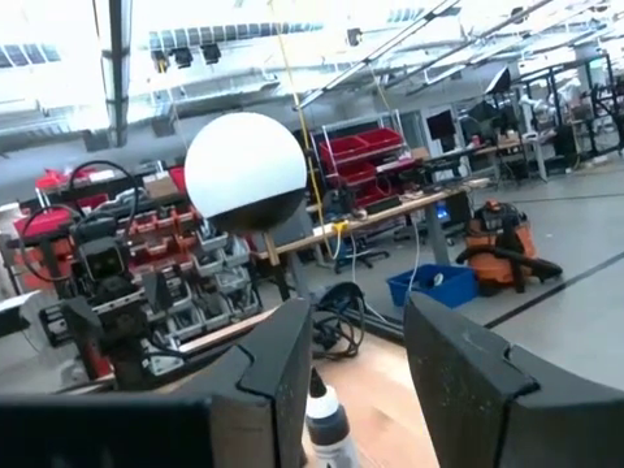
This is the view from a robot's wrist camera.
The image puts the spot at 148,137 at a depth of 443 cm.
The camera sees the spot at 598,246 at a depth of 305 cm.
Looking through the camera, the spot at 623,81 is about 480 cm away.
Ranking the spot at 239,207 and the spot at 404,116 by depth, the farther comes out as the spot at 404,116.
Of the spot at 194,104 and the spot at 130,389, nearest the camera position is the spot at 130,389.
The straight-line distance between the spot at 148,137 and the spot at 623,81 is 541 cm.
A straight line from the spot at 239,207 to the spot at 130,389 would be 36 cm long.
